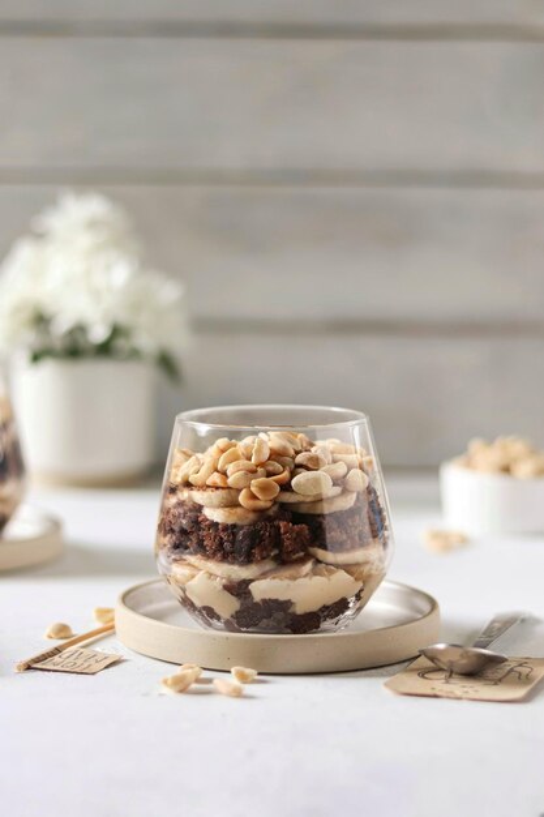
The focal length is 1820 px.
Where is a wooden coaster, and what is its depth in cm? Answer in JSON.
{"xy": [279, 653], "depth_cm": 74.0}
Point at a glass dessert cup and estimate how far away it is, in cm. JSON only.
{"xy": [273, 518], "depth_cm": 73.9}
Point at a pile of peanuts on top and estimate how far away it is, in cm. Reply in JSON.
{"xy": [274, 467], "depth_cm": 74.2}
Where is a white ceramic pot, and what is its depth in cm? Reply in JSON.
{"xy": [85, 419], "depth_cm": 130.1}
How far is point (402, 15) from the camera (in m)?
1.405
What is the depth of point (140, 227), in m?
1.438
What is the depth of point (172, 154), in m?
1.424
